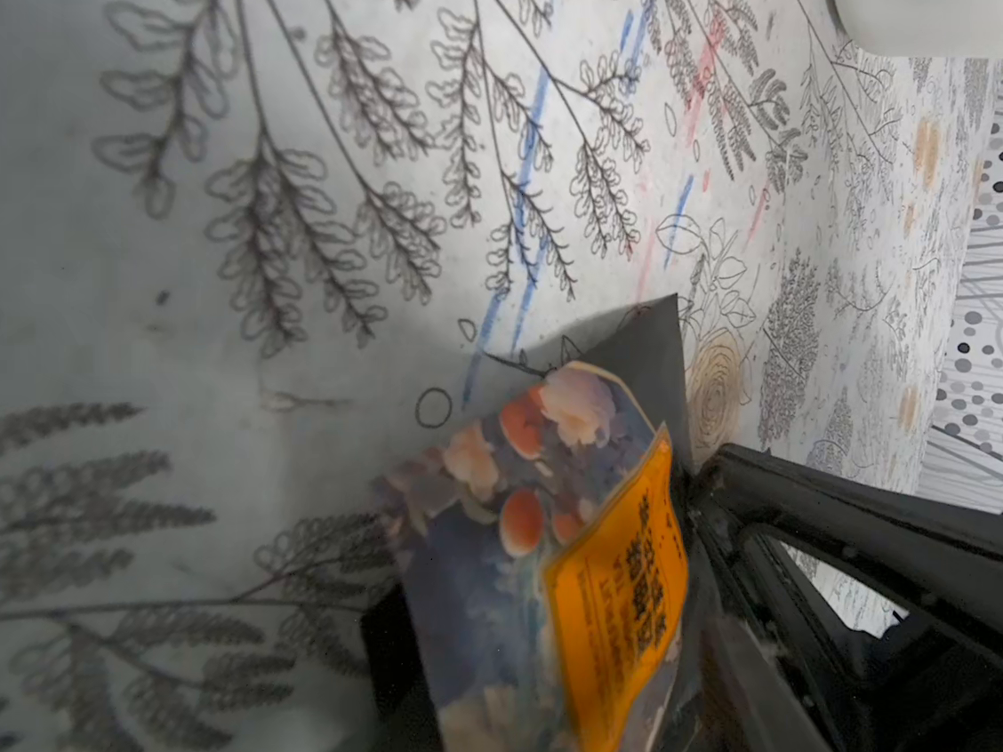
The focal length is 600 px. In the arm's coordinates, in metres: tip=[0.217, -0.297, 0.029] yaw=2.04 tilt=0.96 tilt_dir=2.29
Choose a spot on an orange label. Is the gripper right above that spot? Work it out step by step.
Orange label: at (620, 573)
Spot straight below the gripper: (586, 653)
Gap right in the picture ≈ 0.007 m
Gap up in the picture ≈ 0.010 m
Picture right, in the arm's axes = (cos(yaw), sin(yaw)) = (cos(2.04), sin(2.04)) = (-0.452, 0.892)
Picture up, in the arm's axes = (-sin(yaw), cos(yaw)) = (-0.892, -0.452)
Move = gap right · picture right + gap up · picture up = 0.007 · (-0.452, 0.892) + 0.010 · (-0.892, -0.452) = (-0.012, 0.002) m
Target = tip + move = (0.217, -0.297) + (-0.012, 0.002) = (0.205, -0.295) m
Distance to move = √((-0.012)² + 0.002²) = 0.012 m
Lined up (within 0.02 m)? 0.012 < 0.02, so yes
